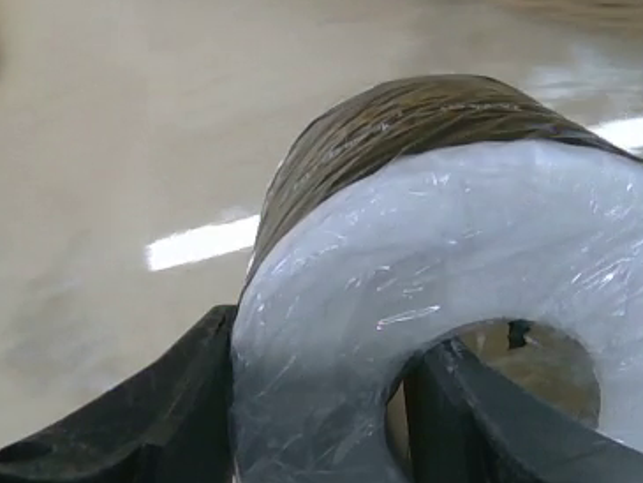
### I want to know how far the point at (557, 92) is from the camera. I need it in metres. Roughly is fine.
0.32m

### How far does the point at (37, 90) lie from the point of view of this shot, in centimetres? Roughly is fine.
44cm

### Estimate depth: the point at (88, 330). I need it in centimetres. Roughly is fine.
44cm

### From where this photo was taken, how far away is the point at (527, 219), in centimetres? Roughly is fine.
11cm

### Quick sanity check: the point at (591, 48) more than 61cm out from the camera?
No

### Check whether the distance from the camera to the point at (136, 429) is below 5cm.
No

